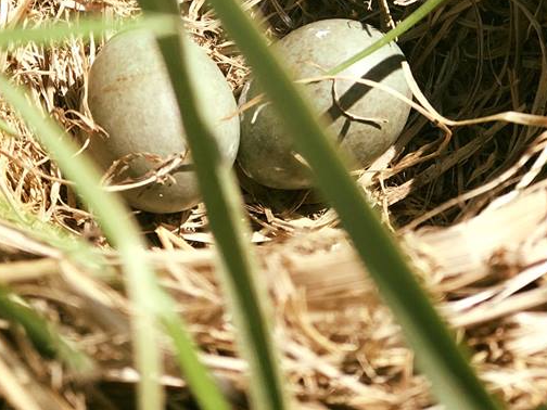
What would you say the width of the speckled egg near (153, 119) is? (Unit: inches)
Roughly 0.9 inches.

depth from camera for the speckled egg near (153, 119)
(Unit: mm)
Close to 240 millimeters.

